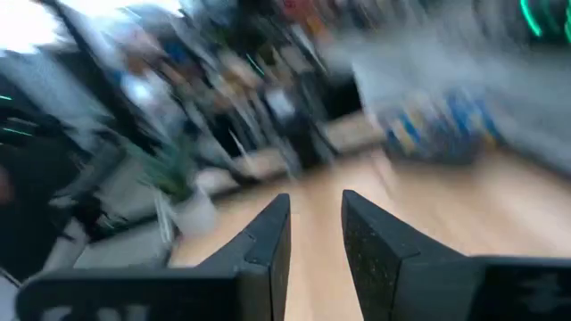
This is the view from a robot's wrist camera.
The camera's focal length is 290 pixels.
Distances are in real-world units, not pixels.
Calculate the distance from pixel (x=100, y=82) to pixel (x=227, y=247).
approx. 69.0 cm

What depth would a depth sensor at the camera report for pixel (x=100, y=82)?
approx. 61.2 cm

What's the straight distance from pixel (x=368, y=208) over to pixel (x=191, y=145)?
approx. 58.6 cm

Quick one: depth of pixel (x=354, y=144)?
approx. 70.8 cm

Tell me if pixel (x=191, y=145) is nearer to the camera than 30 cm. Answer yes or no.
no

